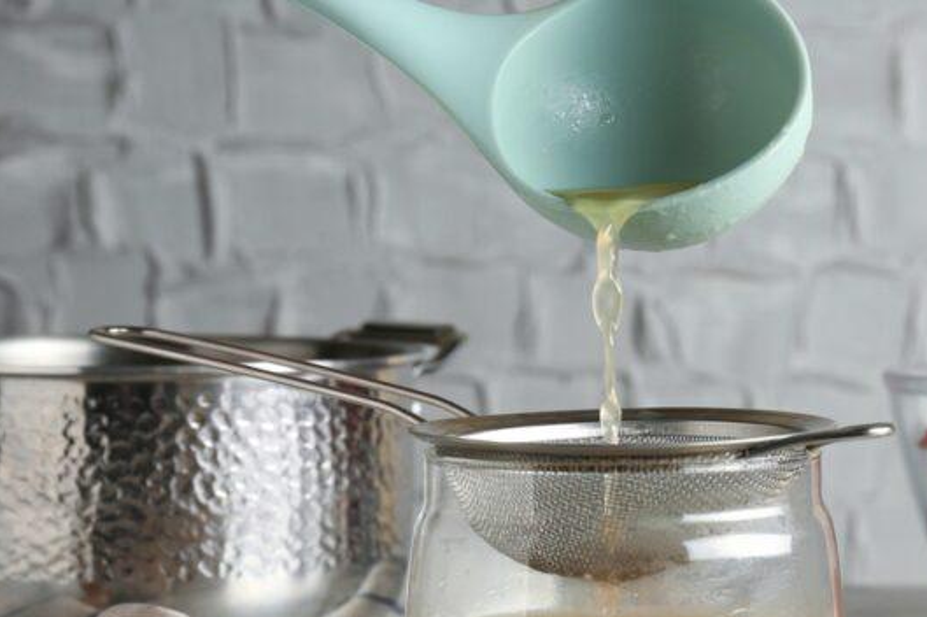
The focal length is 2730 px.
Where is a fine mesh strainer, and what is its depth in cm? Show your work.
Pixel: (563, 460)
Edge pixels: (93, 333), (885, 432)
Span in the image = √((885 − 93)² + (432 − 333)²) = 798 px
Real span ≈ 20.0 cm
Distance from the camera = focal length × real span ÷ span in the image = 2730 × 20.0 ÷ 798 = 68.4 cm
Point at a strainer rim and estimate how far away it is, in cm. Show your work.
Pixel: (600, 449)
Edge pixels: (414, 435), (835, 425)
Span in the image = √((835 − 414)² + (435 − 425)²) = 421 px
Real span ≈ 10.7 cm
Distance from the camera = focal length × real span ÷ span in the image = 2730 × 10.7 ÷ 421 = 69.4 cm
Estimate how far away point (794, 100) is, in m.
0.799
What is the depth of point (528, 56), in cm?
82.2
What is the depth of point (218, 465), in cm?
89.6
